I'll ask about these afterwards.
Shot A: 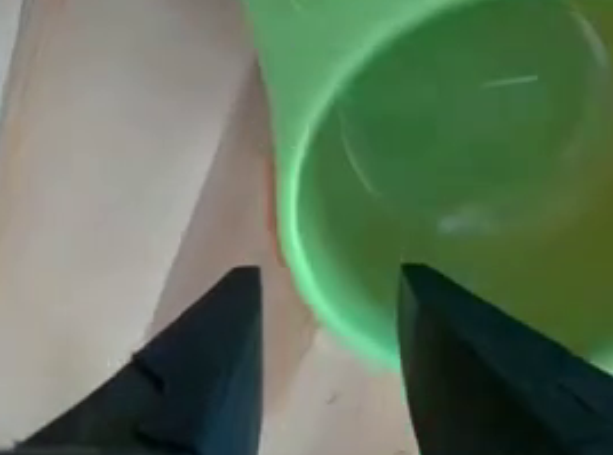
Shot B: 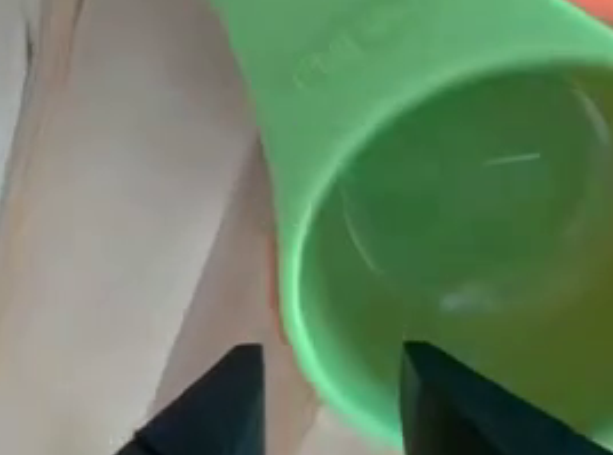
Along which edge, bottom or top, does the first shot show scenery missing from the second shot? Bottom
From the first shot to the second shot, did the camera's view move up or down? Up
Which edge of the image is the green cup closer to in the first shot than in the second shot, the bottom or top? Top
